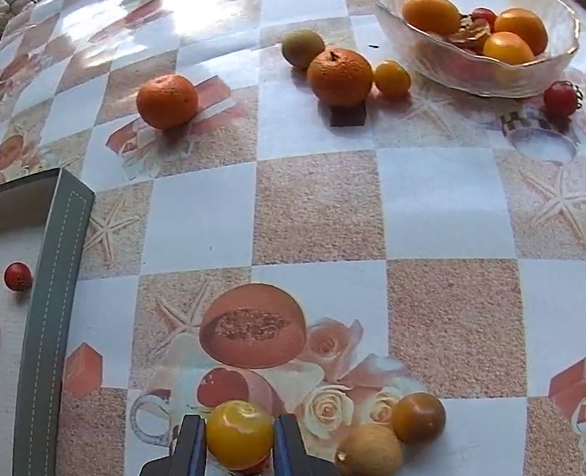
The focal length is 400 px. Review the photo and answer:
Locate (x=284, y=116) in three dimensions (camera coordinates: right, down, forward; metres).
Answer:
(-0.003, -0.074, 0.236)

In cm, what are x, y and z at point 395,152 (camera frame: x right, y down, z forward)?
(5.5, -4.7, 21.0)

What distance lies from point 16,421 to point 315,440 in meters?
0.153

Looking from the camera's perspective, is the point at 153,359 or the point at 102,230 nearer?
the point at 153,359

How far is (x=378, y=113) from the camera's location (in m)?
0.222

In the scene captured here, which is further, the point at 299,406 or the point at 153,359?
the point at 153,359

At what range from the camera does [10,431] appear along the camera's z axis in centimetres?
18.7

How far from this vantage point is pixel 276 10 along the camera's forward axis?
0.929ft

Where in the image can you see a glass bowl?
(536, 70)

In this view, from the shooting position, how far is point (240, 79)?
0.258 meters

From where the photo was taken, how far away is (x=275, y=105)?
0.789ft

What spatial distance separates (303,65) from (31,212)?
217 mm

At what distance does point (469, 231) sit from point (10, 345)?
283mm

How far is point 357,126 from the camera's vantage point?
0.726 feet

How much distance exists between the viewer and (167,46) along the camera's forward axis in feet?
0.974

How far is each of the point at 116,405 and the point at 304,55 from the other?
23.2cm

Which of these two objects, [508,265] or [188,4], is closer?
[508,265]

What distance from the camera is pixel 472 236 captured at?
183 millimetres

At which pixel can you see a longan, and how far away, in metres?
[301,48], 0.233 metres
